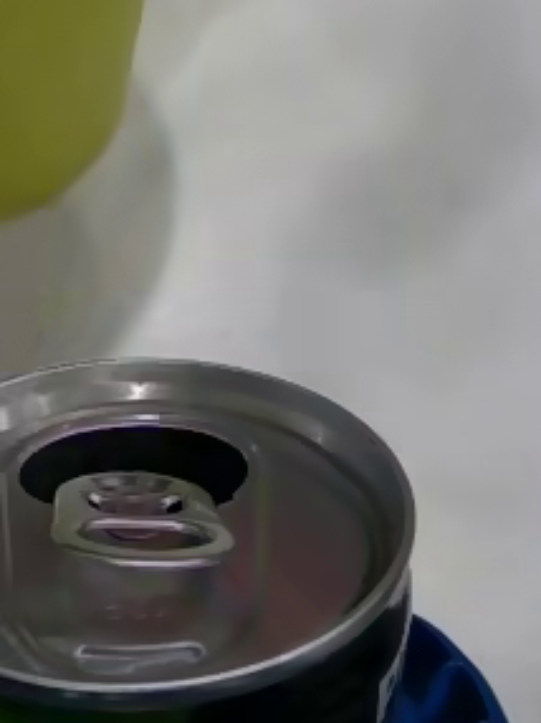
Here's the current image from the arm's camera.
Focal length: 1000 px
Question: need distance the spot at pixel (436, 157) to the spot at pixel (145, 208)
In cm, please. Reply in plain English.
Answer: Approximately 14.2 centimetres.

Question: What's the depth to the spot at pixel (418, 441)? In cm, please. Reply in plain English.
Answer: Estimated at 44.9 centimetres.

Question: distance camera the spot at pixel (400, 11)
In cm, please. Reply in plain English.
Answer: Its depth is about 49.7 centimetres.

Question: So how far is the spot at pixel (418, 441) from the spot at pixel (400, 11)? In cm, please. Reply in plain English.
Answer: They're about 21.5 centimetres apart.

